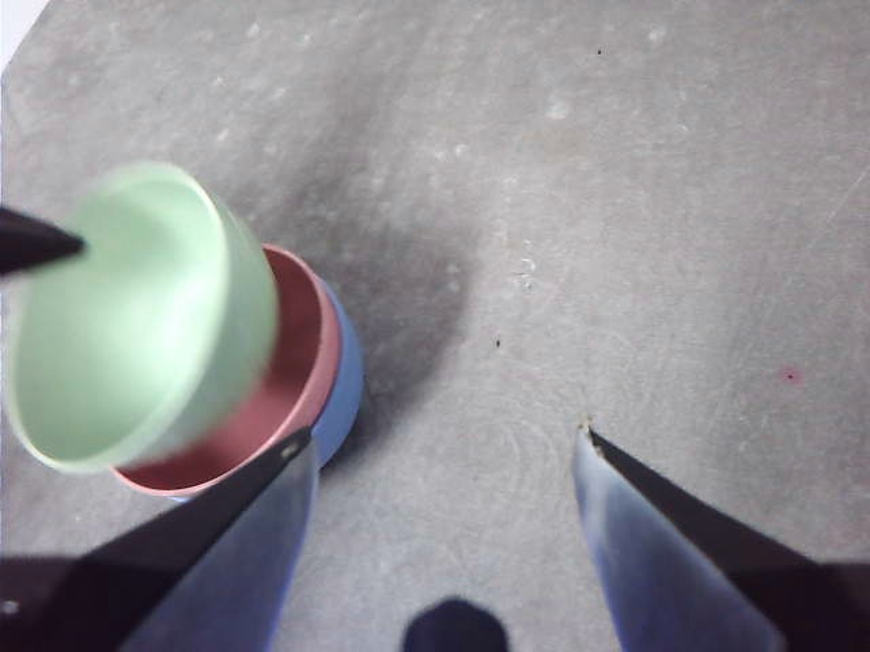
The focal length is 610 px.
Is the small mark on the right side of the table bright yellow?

No, it's pinkish-red.

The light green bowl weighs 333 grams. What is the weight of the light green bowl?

333 grams

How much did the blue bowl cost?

Can't tell from the photo.

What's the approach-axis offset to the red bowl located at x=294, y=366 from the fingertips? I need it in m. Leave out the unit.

0.175

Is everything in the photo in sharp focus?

No, the image is somewhat soft and the light green bowl looks blurry.

